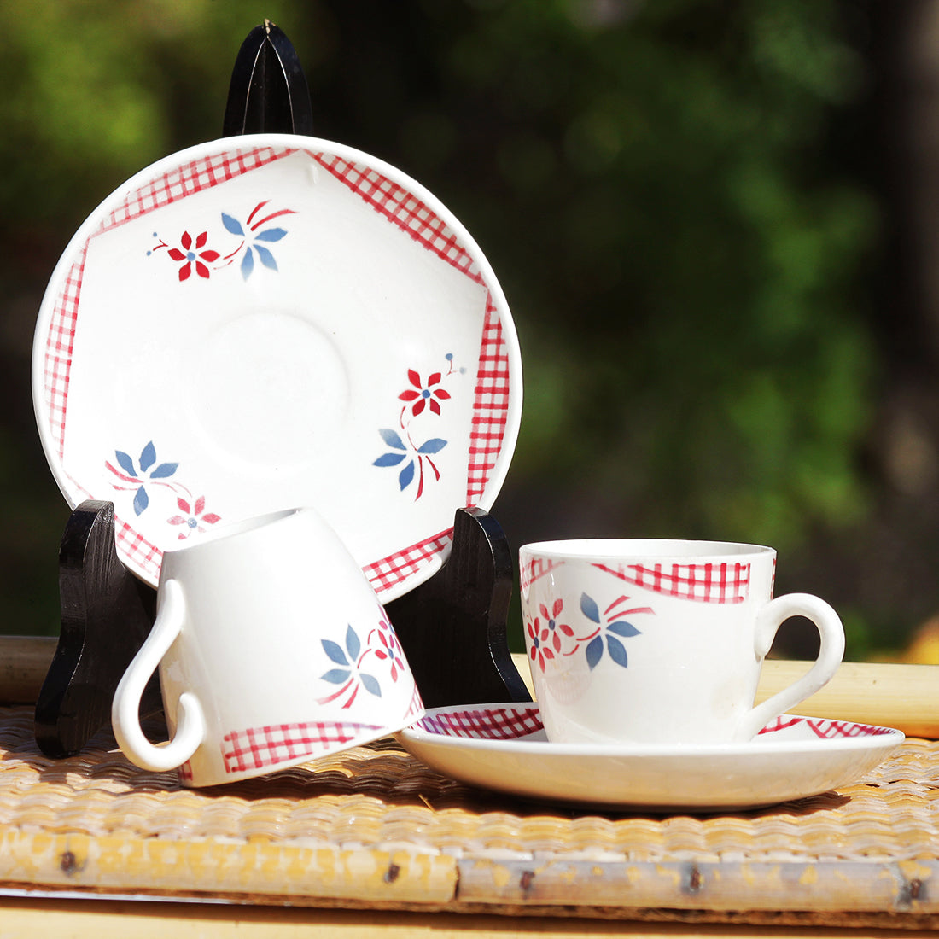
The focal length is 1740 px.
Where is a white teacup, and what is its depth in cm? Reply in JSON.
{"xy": [660, 640], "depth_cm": 49.2}
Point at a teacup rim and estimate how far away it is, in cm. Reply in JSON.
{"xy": [642, 550], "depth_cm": 54.6}
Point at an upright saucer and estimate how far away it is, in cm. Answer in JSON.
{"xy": [645, 767], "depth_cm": 46.5}
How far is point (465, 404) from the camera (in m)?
0.619
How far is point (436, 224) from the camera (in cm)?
62.1
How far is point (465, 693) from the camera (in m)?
0.589
